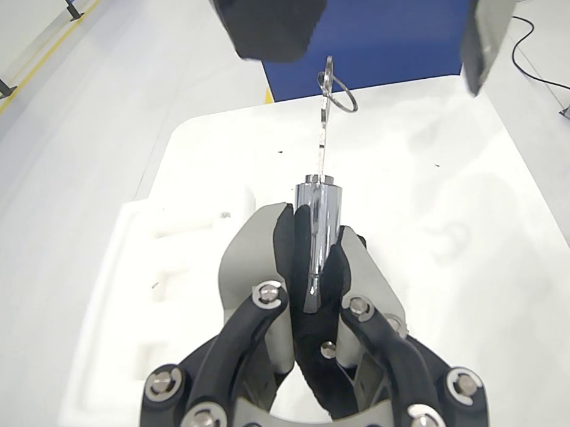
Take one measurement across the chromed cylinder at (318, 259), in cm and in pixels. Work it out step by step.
Physical span ≈ 5.1 cm
Edge pixels: (318, 176), (318, 308)
Apparent span = 308 - 176 = 132 px
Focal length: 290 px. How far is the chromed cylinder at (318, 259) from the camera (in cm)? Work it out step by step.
Distance from the camera = focal length × physical span / apparent span = 290 × 5.1 / 132 = 11.2 cm
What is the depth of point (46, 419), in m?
0.91
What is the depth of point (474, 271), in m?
0.34
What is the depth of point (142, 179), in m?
1.44
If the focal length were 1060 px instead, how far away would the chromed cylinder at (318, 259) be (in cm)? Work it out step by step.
Distance from the camera = focal length × physical span / apparent span = 1060 × 5.1 / 132 = 41.0 cm
